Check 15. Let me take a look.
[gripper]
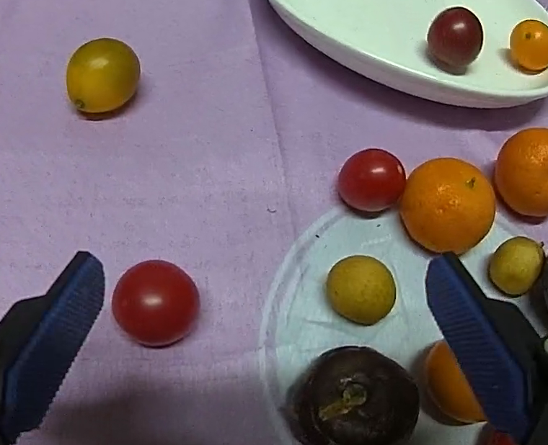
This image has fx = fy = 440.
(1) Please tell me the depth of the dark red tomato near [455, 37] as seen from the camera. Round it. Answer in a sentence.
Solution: The distance between the lens and the dark red tomato near [455, 37] is 24cm.
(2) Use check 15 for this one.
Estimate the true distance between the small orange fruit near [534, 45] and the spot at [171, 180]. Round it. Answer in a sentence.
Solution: Between the small orange fruit near [534, 45] and the spot at [171, 180], the distance is 26cm.
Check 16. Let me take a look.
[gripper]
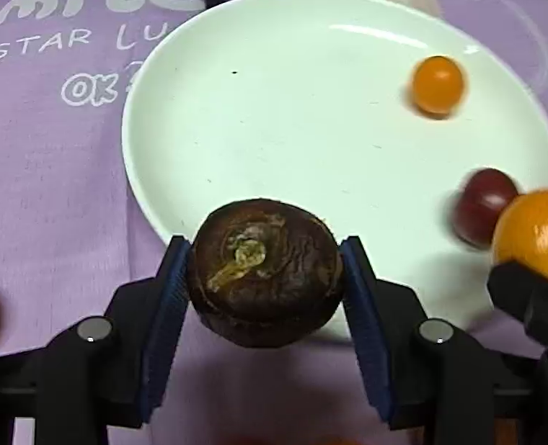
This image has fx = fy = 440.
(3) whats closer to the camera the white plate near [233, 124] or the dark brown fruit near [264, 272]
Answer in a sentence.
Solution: Of the white plate near [233, 124] and the dark brown fruit near [264, 272], the shallower in depth is the dark brown fruit.
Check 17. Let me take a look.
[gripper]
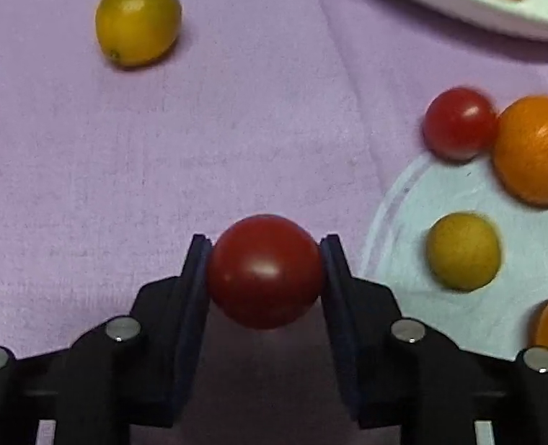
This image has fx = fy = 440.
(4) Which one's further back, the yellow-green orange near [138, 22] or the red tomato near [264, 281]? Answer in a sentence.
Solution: Checking the yellow-green orange near [138, 22] against the red tomato near [264, 281], the farther from the camera turns out to be the yellow-green orange.
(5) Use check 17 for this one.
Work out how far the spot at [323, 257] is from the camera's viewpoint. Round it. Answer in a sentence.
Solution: The range from the camera to the spot at [323, 257] is 11cm.
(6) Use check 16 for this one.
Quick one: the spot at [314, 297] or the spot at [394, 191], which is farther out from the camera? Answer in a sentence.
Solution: From the camera's viewpoint, the farther of the spot at [394, 191] and the spot at [314, 297] is the spot at [394, 191].
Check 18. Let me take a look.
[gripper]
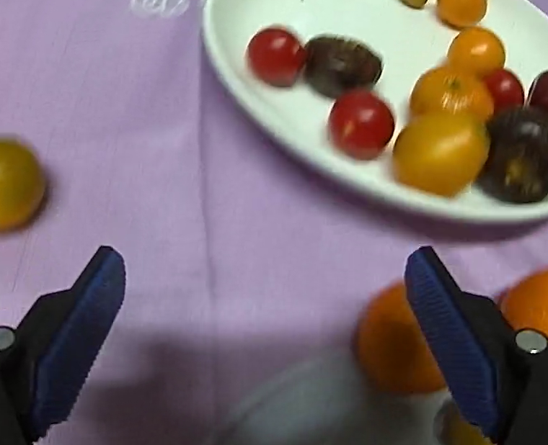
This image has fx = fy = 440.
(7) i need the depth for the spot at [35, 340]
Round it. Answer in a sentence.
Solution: The spot at [35, 340] appears at a camera distance of 8cm.
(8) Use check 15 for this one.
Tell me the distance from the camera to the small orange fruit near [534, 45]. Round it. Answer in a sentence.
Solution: The distance between the lens and the small orange fruit near [534, 45] is 26cm.
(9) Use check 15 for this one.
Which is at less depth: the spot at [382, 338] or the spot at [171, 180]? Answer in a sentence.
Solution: The spot at [382, 338] and the spot at [171, 180] differ in depth, and the closer of them is the spot at [382, 338].
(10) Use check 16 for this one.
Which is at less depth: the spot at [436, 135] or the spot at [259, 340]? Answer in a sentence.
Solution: Between the spot at [259, 340] and the spot at [436, 135], the nearer to the camera turns out to be the spot at [259, 340].
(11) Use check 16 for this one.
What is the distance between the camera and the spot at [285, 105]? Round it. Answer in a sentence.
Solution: The spot at [285, 105] lies at roughly 27cm from the camera.
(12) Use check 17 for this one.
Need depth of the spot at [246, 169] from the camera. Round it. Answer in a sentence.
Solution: The spot at [246, 169] appears at a camera distance of 16cm.
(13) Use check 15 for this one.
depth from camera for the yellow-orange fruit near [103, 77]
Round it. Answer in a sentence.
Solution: The yellow-orange fruit near [103, 77] has a depth from the camera of 19cm.
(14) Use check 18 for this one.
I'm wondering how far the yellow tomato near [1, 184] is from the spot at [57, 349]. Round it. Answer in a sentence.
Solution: The spot at [57, 349] and the yellow tomato near [1, 184] are 10cm apart.
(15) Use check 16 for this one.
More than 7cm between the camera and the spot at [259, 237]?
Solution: yes
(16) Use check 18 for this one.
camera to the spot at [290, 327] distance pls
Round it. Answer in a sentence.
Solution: The z-distance from the camera to the spot at [290, 327] is 16cm.
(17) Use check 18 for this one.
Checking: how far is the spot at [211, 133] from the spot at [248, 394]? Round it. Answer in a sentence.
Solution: The Euclidean distance from the spot at [211, 133] to the spot at [248, 394] measures 12cm.
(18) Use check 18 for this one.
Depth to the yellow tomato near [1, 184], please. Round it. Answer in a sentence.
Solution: In camera coordinates, the yellow tomato near [1, 184] has a depth of 15cm.
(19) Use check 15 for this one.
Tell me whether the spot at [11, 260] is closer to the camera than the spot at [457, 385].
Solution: no
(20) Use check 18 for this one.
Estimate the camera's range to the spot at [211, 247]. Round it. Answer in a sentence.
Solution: The spot at [211, 247] is at a depth of 18cm.
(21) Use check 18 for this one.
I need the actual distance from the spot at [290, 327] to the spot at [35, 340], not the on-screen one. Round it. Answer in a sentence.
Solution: Measured point to point, the spot at [290, 327] and the spot at [35, 340] are 10cm apart.
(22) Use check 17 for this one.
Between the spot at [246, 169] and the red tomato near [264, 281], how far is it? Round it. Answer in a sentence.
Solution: As the crow flies, the red tomato near [264, 281] to the spot at [246, 169] is 7cm.
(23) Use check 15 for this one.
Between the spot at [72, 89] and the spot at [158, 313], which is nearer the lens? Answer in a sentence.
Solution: Looking at the spot at [158, 313] and the spot at [72, 89], the camera sits closer to the spot at [158, 313].
